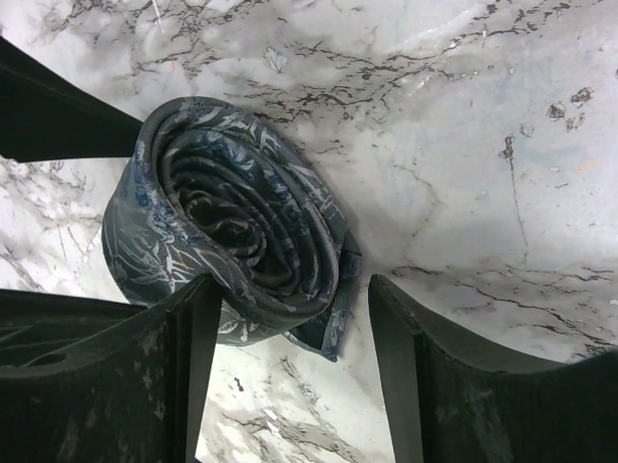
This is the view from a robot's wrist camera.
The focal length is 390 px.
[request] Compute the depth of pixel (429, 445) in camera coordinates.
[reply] About 2.9 inches
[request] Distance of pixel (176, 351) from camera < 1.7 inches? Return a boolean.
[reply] False
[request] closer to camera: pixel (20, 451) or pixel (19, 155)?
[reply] Pixel (20, 451)
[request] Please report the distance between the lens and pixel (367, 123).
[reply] About 6.0 inches
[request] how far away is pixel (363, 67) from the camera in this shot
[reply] About 5.8 inches
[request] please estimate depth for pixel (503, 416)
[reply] About 2.0 inches
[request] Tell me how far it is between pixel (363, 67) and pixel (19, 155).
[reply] About 6.2 inches
